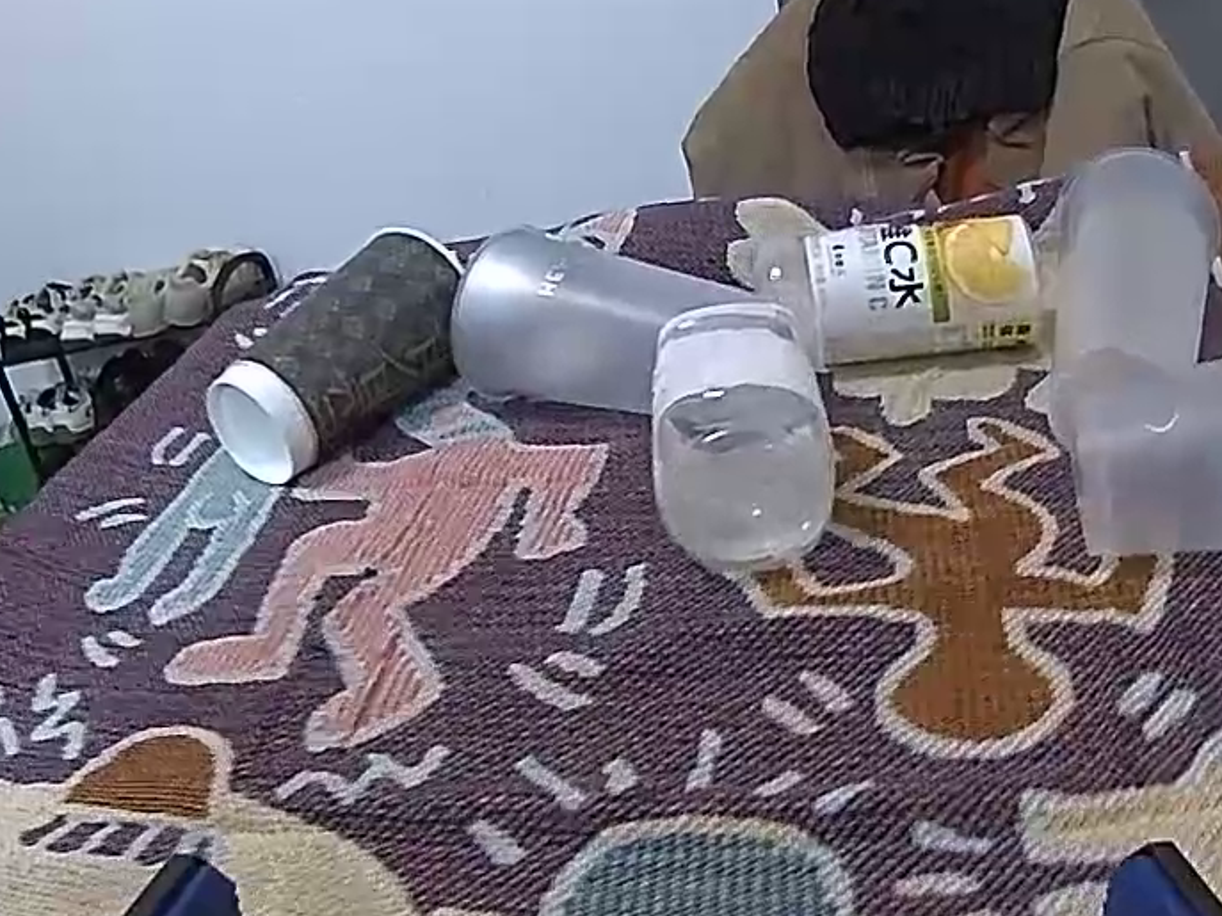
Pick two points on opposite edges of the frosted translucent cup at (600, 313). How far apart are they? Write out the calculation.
Actual span ≈ 7.3 cm
Edge pixels: (581, 406), (613, 252)
Span in the image = √((613 − 581)² + (406 − 252)²) = 157 px
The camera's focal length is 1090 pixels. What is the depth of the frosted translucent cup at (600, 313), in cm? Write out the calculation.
Distance = focal length × actual span / span in the image = 1090 × 7.3 / 157 = 50.7 cm
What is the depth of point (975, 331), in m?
0.485
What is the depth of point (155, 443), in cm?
55.9
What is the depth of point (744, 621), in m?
0.362
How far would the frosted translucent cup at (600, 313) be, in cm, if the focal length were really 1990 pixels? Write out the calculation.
Distance = focal length × actual span / span in the image = 1990 × 7.3 / 157 = 92.5 cm
